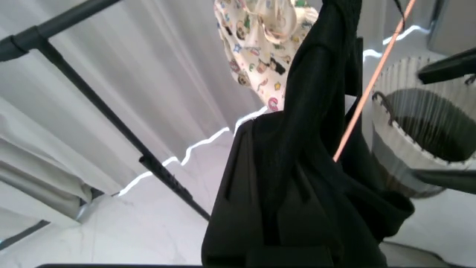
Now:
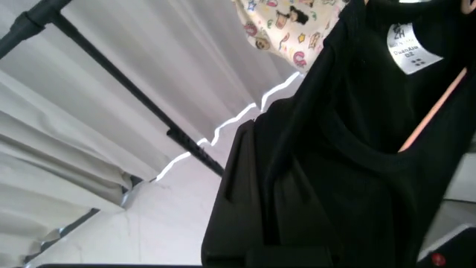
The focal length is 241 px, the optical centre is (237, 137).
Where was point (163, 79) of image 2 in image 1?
[140, 95]
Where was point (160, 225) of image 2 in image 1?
[117, 243]
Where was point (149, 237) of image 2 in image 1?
[103, 256]
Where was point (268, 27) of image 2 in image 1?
[250, 70]
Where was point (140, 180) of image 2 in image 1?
[101, 193]
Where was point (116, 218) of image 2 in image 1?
[68, 233]
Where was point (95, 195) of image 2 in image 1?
[48, 206]
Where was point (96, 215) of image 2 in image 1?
[44, 228]
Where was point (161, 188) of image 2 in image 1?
[123, 204]
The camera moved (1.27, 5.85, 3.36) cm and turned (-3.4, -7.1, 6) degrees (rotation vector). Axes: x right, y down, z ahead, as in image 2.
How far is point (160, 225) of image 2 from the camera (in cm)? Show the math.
Match in image 1: (117, 243)
Lens distortion: small
With the camera's turn undone = (117, 243) rotated by (3.4, 7.1, -6) degrees = (165, 231)
Disparity in y = 231 - 225 = 6 px, too small to triangulate
Depth ≈ 149.6 cm
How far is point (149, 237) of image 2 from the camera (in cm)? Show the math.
Match in image 1: (103, 256)
Lens distortion: small
With the camera's turn undone = (103, 256) rotated by (3.4, 7.1, -6) degrees = (154, 244)
Disparity in y = 244 - 237 = 7 px, too small to triangulate
Depth ≈ 148.8 cm
